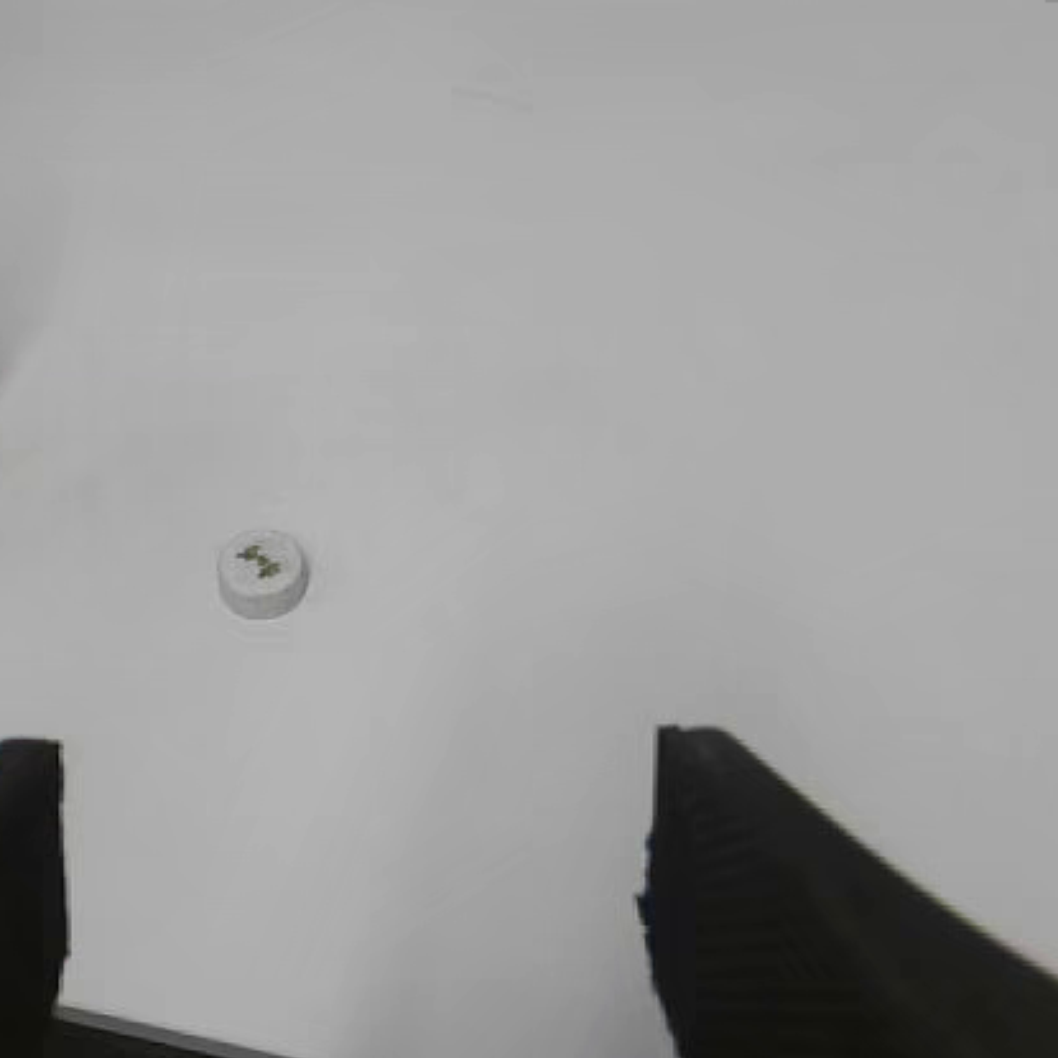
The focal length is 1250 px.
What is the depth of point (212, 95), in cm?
61.3
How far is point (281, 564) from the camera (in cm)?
42.1
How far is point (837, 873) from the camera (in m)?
0.090
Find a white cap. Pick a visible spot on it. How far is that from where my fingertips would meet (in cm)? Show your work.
Where the fingertips would meet: at (363, 827), depth ≈ 12.1 cm
White cap: at (258, 567), depth ≈ 41.9 cm
Ahead = object depth − fingertip depth = 41.9 − 12.1 = 29.8 cm
Right of the fingertips ≈ -3.8 cm
Down from the fingertips ≈ -2.5 cm
Total distance = √(ahead² + right² + down²) = √(29.8² + (-3.8)² + (-2.5)²) = 30.1 cm
